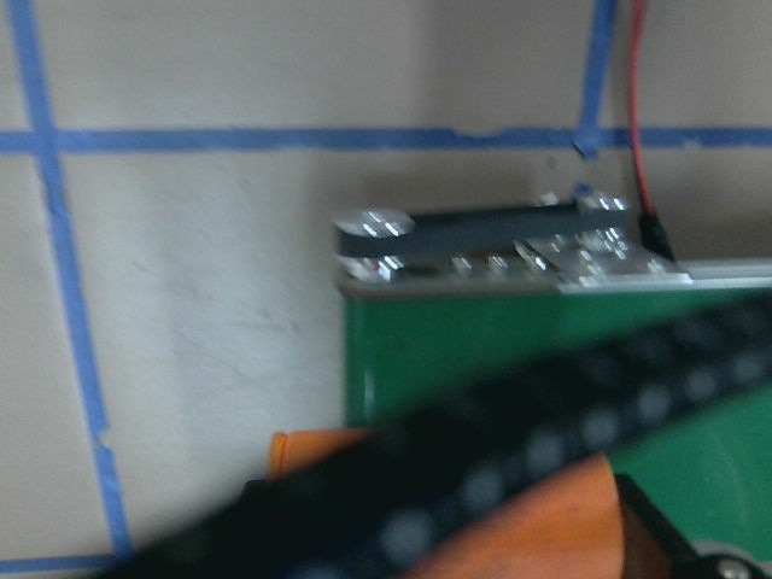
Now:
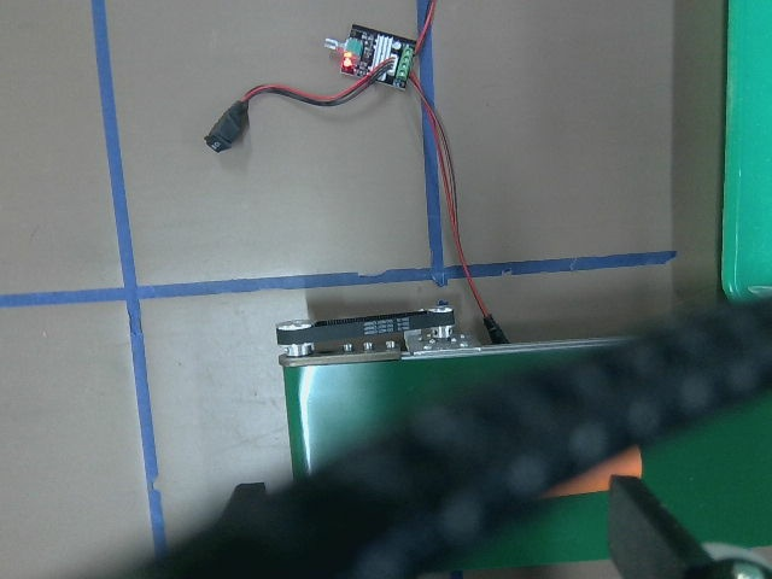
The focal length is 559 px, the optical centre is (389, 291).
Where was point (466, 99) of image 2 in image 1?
out of view
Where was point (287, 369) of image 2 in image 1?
[356, 301]
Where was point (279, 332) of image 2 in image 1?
[341, 235]
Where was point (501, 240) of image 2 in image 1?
[697, 90]
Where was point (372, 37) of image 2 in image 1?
out of view
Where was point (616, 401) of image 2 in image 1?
out of view
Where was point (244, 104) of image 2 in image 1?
out of view
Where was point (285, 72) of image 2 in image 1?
out of view
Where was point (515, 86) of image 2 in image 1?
out of view
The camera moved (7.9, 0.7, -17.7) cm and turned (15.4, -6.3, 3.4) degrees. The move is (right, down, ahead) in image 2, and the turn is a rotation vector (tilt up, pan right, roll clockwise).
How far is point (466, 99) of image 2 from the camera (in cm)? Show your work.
Match in image 1: out of view, so can't triangulate
Depth ≈ 42.1 cm
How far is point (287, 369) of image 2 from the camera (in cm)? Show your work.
Match in image 1: (356, 301)
Lens distortion: small
Without the rotation = (356, 301) rotated by (-15.4, 6.3, -3.4) degrees = (423, 456)
Parallax in x = 423 − 287 = 136 px
Pixels from centre = 423 − 389 = 34 px
Depth = (focal length × move right − pixels from centre × move ahead) ÷ parallax = (559 × 7.9 − 34 × (-17.7)) ÷ 136 = (4416.1 − (-601.8)) ÷ 136 = 5017.9 ÷ 136 = 36.9 cm
